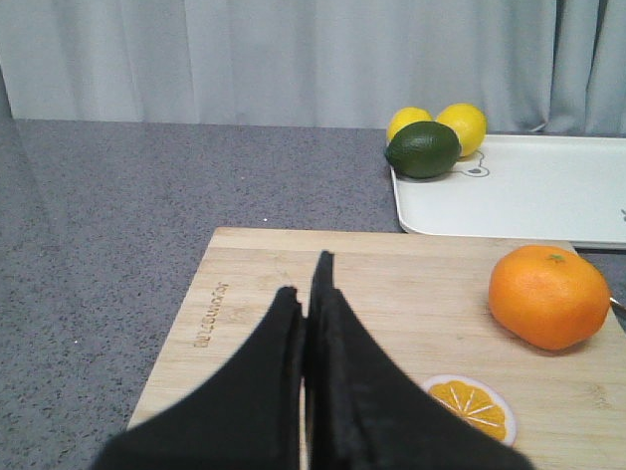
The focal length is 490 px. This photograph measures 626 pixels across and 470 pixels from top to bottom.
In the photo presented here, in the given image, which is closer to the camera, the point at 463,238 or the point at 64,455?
the point at 64,455

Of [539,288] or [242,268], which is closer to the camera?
[539,288]

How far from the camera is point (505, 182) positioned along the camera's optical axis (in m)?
0.581

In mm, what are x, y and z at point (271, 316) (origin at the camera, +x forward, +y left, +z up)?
(106, 9, -17)

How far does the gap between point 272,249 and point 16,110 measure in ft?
1.901

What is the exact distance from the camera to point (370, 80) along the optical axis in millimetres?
710

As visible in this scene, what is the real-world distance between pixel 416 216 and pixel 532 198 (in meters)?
0.142

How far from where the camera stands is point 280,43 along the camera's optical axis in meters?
0.687

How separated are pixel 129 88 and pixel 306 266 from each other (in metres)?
0.484

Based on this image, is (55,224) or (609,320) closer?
(609,320)

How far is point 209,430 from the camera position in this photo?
6.3 cm

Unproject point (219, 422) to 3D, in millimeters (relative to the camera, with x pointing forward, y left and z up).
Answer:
(65, 12, -24)

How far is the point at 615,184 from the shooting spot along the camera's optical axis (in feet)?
1.884

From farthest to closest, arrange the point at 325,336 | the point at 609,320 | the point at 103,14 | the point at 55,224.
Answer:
the point at 103,14 > the point at 55,224 > the point at 609,320 > the point at 325,336

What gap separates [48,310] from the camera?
0.397 meters

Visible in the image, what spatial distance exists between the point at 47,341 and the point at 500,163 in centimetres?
53.6

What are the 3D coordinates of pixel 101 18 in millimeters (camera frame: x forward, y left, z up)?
(680, 298, 305)

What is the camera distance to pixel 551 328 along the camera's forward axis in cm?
32.1

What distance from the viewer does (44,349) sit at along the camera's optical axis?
362mm

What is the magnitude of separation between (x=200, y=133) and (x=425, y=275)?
450mm

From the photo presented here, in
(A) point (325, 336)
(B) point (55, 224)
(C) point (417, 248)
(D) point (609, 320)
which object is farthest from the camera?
(B) point (55, 224)

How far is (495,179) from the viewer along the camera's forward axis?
58.9 cm

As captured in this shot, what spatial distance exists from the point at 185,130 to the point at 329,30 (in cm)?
26.0
